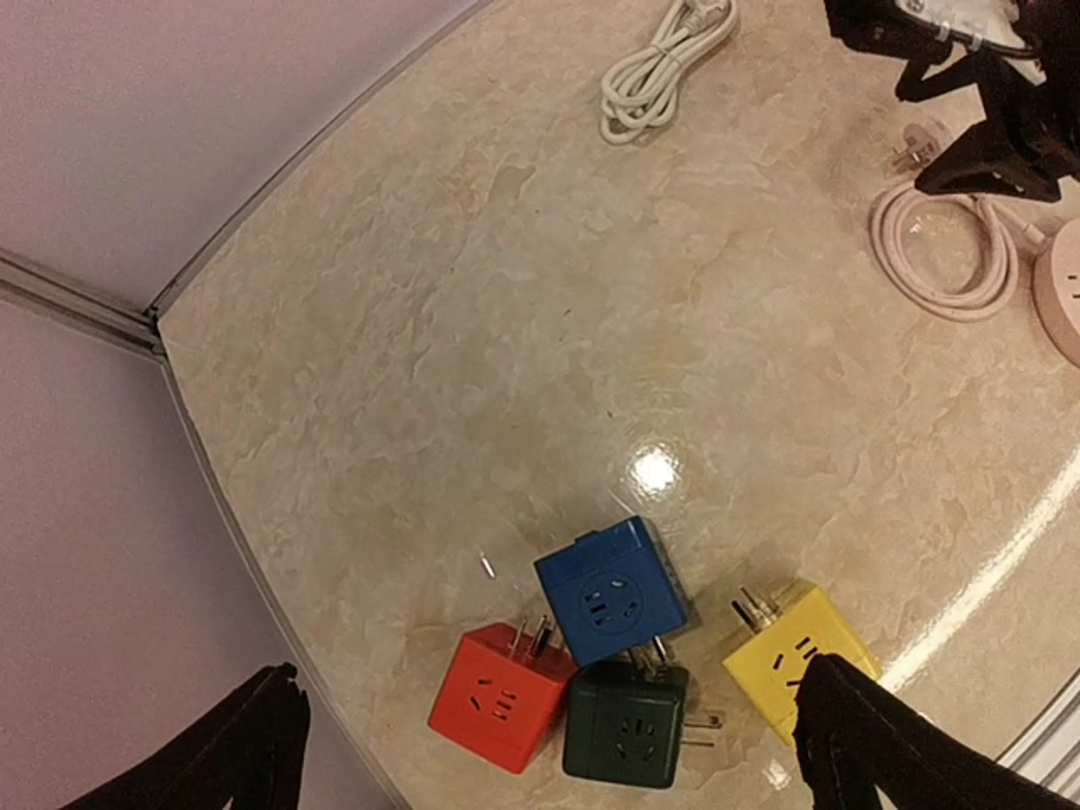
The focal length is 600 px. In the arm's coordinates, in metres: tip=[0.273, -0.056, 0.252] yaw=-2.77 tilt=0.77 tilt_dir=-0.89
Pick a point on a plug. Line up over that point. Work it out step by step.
Plug: at (503, 684)
Where the gripper would land: (658, 611)
Gap right in the picture: about -0.078 m
Gap up in the picture: about -0.037 m
Picture right, in the arm's axes = (cos(yaw), sin(yaw)) = (cos(-2.77), sin(-2.77)) = (-0.932, -0.363)
Picture up, in the arm's axes = (-sin(yaw), cos(yaw)) = (0.363, -0.932)
Move = gap right * picture right + gap up * picture up = -0.078 * (-0.932, -0.363) + (-0.037) * (0.363, -0.932) = (0.059, 0.063) m
Target = tip + move = (0.273, -0.056) + (0.059, 0.063) = (0.332, 0.007) m
Length of the move = sqrt(0.059^2 + 0.063^2) = 0.086 m
Lined up before the move (within 0.02 m)? 0.086 >= 0.02, so no
